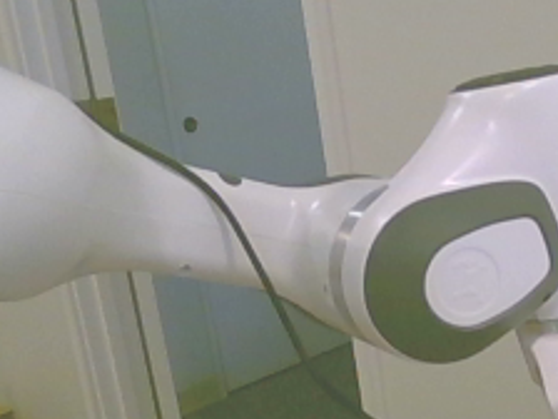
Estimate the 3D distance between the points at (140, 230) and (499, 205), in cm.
18.9
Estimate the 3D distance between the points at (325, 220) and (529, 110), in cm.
12.8
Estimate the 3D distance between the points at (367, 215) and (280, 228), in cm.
9.0
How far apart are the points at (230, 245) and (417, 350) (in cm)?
13.5
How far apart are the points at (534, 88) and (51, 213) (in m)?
0.244
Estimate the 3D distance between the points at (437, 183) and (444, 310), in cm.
6.5
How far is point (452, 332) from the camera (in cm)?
48.2
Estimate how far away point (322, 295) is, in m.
0.544
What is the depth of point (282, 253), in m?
0.572
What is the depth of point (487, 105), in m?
0.501
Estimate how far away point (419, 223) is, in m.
0.474
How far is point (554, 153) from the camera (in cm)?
50.4
